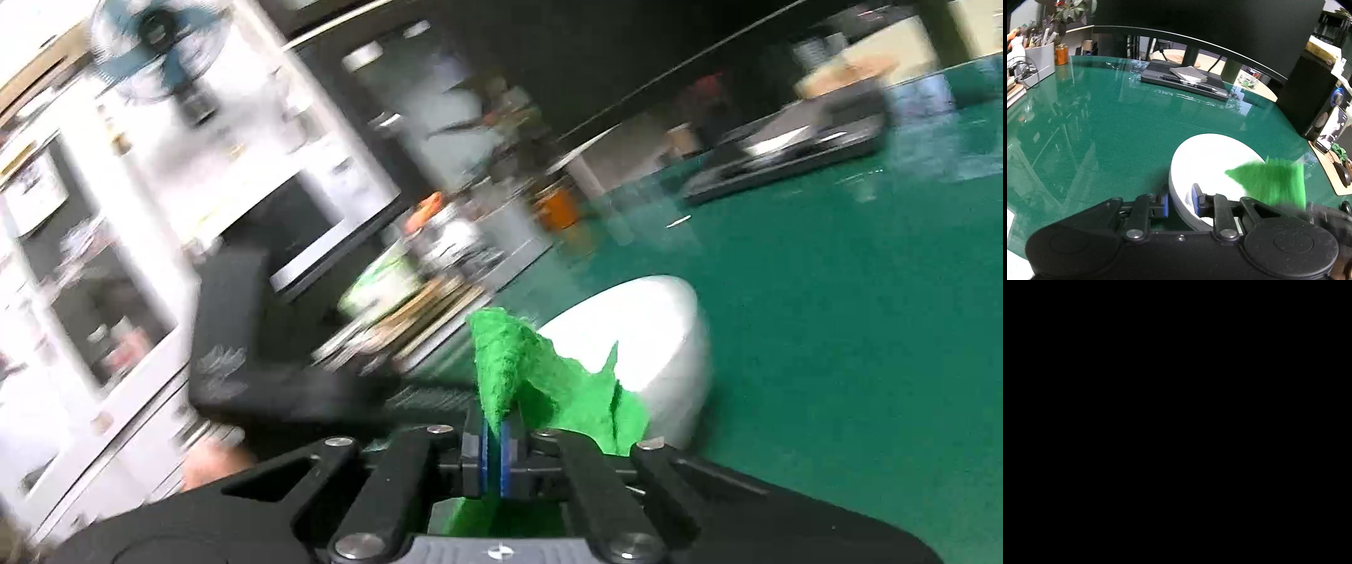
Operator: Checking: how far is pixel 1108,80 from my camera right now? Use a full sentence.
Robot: The camera's distance to pixel 1108,80 comes out to 31.3 centimeters.
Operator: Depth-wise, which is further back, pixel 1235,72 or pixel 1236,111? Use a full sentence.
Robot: Of pixel 1235,72 and pixel 1236,111, the one with the larger depth is pixel 1235,72.
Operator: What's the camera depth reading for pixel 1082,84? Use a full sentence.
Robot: The range from the camera to pixel 1082,84 is 28.0 centimeters.
